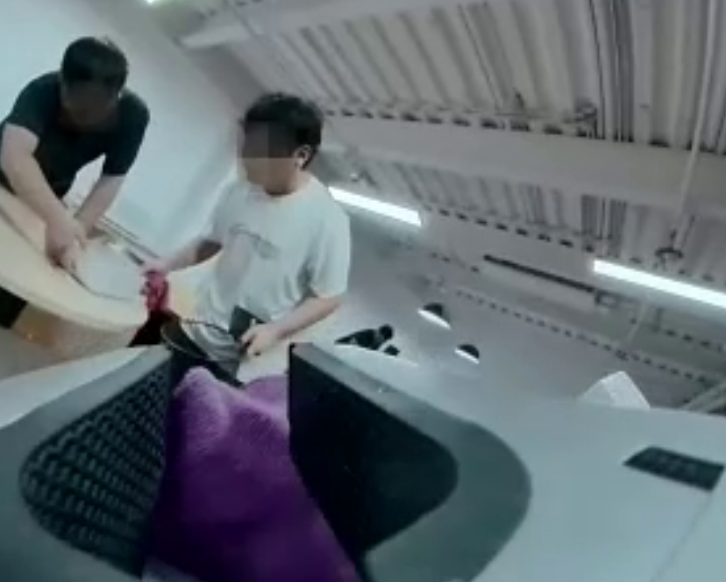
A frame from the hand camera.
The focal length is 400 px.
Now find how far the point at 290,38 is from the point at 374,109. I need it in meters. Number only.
1.016
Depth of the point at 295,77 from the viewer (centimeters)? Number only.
346.9
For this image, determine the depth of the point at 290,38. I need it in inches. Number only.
112.8
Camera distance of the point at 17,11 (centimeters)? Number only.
180.2
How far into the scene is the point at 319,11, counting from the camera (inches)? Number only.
82.3
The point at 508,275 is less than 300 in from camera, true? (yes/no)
yes
